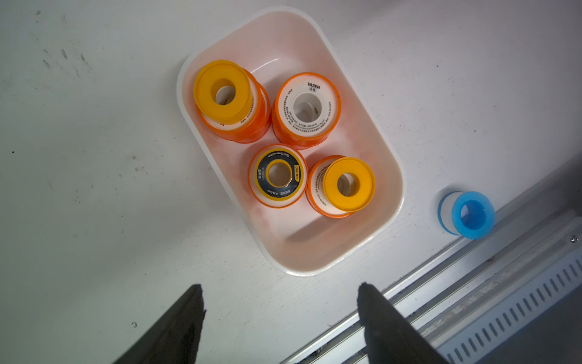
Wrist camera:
- the orange spool @ (x=308, y=101) vertical displacement from end effector boresight, wrist camera (centimeters; use signs: + is down): -5.8
- offset to the yellow spool @ (x=221, y=79), gripper frame (centimeters; count left and down and forward as positive): (+6.7, -8.0, +16.4)
- L/R offset from the jaws to the orange spool @ (x=308, y=101) (centimeters; count left as positive): -2.2
- fingertips to the orange spool @ (x=308, y=101) along approach axis (centimeters): 18.0
